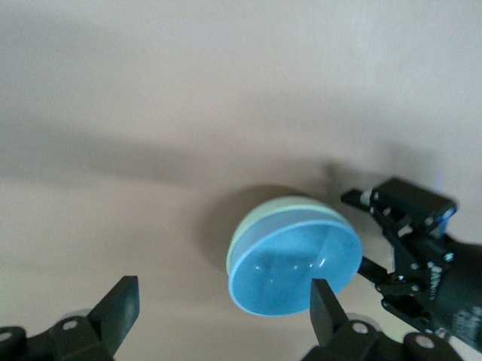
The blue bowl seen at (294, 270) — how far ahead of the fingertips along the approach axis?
about 16.2 cm
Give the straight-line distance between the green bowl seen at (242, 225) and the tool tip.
about 11.3 cm
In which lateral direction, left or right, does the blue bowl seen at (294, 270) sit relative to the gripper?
right
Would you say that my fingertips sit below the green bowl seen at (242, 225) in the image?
yes
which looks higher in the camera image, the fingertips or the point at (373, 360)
the fingertips
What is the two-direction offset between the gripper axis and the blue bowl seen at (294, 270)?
6.8 cm to the right; 5.0 cm down
